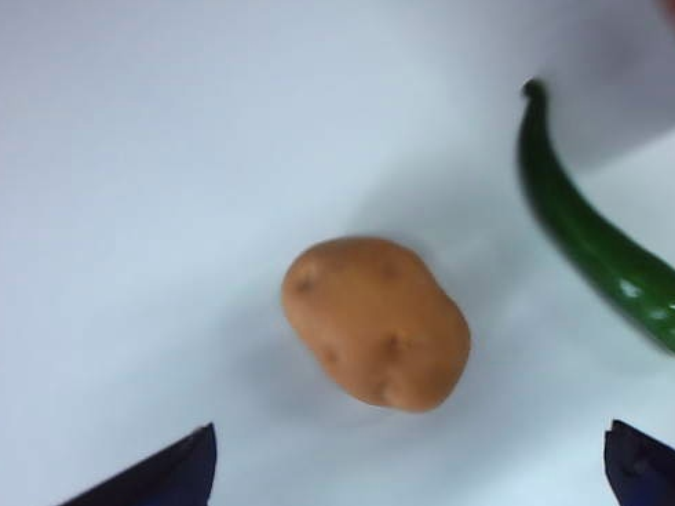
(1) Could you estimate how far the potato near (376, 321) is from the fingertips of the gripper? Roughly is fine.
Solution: approx. 5 inches
